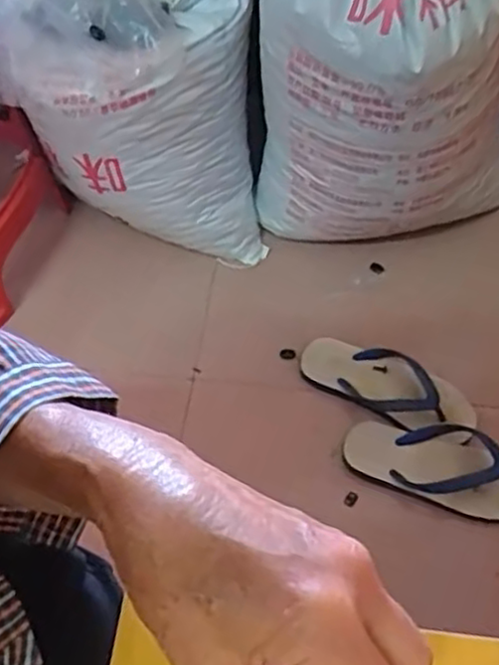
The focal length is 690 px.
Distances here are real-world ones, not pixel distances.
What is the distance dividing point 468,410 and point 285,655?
0.712 meters

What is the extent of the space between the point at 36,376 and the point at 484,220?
3.047 ft

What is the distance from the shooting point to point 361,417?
0.913 meters

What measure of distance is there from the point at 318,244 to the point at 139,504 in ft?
2.873

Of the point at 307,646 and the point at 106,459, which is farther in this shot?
the point at 106,459

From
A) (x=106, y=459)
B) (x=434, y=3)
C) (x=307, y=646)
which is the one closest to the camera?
(x=307, y=646)

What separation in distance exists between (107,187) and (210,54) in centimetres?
23.4

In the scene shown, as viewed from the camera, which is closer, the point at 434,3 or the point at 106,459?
the point at 106,459

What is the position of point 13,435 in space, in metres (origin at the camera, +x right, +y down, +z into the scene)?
(-0.097, 0.043, 0.279)

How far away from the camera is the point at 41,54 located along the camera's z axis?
33.76 inches

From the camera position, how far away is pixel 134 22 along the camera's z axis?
2.705 feet

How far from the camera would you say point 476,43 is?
781 millimetres

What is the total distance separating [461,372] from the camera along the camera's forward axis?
962mm

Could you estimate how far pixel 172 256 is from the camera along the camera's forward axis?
1.076 m

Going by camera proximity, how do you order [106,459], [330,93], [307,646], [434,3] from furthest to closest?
[330,93] → [434,3] → [106,459] → [307,646]

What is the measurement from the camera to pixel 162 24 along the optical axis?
0.845 m

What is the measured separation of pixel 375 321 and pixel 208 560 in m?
0.810

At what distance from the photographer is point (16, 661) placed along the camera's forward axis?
325 mm

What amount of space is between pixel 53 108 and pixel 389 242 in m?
0.524

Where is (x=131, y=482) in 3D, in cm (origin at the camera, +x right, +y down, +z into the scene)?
(-4.3, 5.4, 24.6)

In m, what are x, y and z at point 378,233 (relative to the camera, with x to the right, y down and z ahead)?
(0.186, -0.145, 1.030)

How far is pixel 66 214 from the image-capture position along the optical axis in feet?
3.634

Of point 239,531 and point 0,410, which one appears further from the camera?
point 0,410
